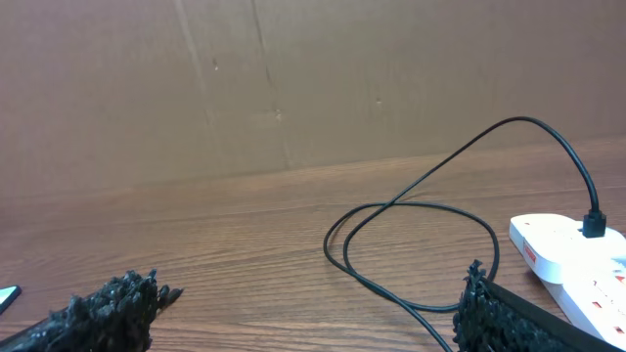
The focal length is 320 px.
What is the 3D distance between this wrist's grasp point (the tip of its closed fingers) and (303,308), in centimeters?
25.6

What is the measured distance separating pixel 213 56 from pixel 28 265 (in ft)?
1.530

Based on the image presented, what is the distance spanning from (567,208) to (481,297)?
1.366 ft

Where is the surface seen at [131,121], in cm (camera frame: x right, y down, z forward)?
(-38.4, -11.4, 67.8)

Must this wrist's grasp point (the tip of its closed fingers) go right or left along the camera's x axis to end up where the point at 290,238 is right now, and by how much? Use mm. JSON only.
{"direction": "left", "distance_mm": 28}

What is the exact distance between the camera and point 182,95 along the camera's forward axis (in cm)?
63.5

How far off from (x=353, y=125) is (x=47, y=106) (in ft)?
2.194

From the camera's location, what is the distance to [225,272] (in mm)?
402

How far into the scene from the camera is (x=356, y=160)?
638mm

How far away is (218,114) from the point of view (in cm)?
64.2

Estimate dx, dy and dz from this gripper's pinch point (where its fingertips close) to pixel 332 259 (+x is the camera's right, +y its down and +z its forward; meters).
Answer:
(0.026, 0.067, 0.285)

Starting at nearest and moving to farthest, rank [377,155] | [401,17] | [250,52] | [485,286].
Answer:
[485,286], [401,17], [250,52], [377,155]

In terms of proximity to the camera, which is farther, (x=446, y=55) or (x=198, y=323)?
(x=446, y=55)

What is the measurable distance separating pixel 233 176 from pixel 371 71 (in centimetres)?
35.5

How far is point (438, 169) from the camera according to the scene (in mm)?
548

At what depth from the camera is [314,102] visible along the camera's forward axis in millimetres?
603

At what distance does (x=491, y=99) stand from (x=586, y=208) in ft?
0.793

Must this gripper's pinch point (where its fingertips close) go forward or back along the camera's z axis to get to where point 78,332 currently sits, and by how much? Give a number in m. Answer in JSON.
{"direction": "back", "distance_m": 0.031}

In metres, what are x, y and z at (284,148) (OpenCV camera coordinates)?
(-0.053, -0.054, 0.650)

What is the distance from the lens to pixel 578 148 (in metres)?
0.528

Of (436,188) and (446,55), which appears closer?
(436,188)

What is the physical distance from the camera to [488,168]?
0.521 m

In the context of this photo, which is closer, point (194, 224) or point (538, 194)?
point (538, 194)

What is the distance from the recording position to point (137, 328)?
0.085 m

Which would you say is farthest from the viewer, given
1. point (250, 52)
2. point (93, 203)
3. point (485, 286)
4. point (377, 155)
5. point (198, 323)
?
point (93, 203)

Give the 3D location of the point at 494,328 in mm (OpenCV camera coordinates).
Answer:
(46, 39, 79)

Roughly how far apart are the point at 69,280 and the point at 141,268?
0.108m
